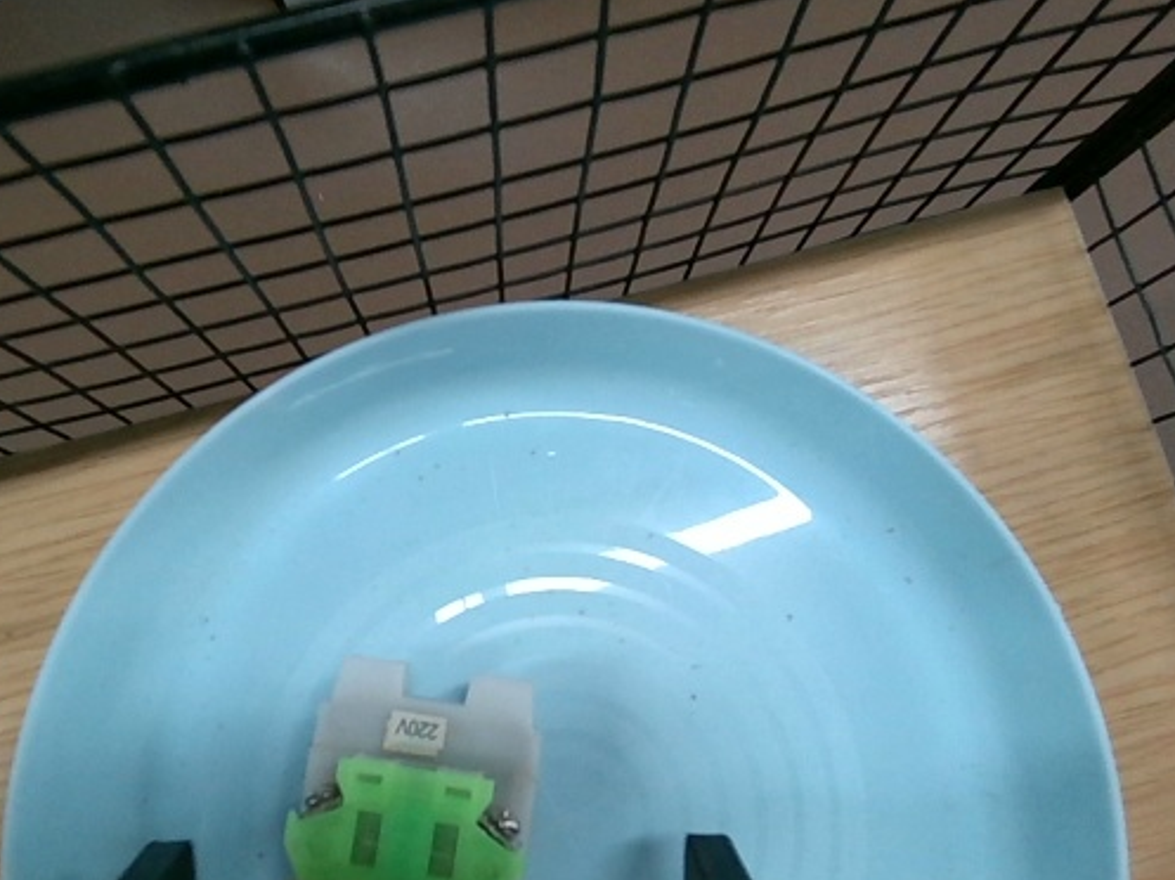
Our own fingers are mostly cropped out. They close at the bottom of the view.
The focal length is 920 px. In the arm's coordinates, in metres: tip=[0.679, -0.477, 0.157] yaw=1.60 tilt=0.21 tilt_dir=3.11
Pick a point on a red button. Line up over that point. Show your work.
Red button: pixel (405, 855)
Spot straight below the gripper: (444, 865)
Offset right in the picture: about -0.005 m
Offset up in the picture: about 0.007 m
Picture right, in the arm's axes = (cos(yaw), sin(yaw)) = (cos(1.60), sin(1.60)) = (-0.029, 1.000)
Picture up, in the arm's axes = (-sin(yaw), cos(yaw)) = (-1.000, -0.029)
Move = offset right * picture right + offset up * picture up = -0.005 * (-0.029, 1.000) + 0.007 * (-1.000, -0.029) = (-0.007, -0.005) m
Target = tip + move = (0.679, -0.477) + (-0.007, -0.005) = (0.672, -0.482) m
Distance to move = sqrt((-0.007)^2 + (-0.005)^2) = 0.009 m
Lined up before the move (within 0.02 m)? 0.009 < 0.02, so yes
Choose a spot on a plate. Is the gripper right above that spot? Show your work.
Plate: pixel (802, 651)
Spot straight below the gripper: (444, 865)
Offset right in the picture: about 0.067 m
Offset up in the picture: about 0.037 m
Picture right, in the arm's axes = (cos(yaw), sin(yaw)) = (cos(1.60), sin(1.60)) = (-0.029, 1.000)
Picture up, in the arm's axes = (-sin(yaw), cos(yaw)) = (-1.000, -0.029)
Move = offset right * picture right + offset up * picture up = 0.067 * (-0.029, 1.000) + 0.037 * (-1.000, -0.029) = (-0.039, 0.066) m
Target = tip + move = (0.679, -0.477) + (-0.039, 0.066) = (0.640, -0.411) m
Distance to move = sqrt((-0.039)^2 + 0.066^2) = 0.077 m
Lined up (within 0.02 m)? 0.077 >= 0.02, so no
